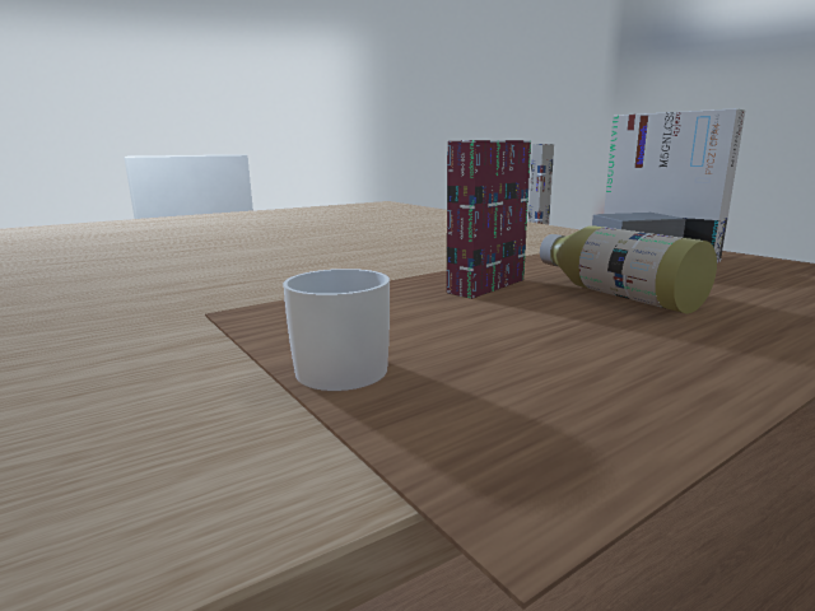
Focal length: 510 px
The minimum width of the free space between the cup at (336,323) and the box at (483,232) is 14.3 cm.
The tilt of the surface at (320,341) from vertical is 3°.
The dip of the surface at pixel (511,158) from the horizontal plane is 90°.
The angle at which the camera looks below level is 17°.
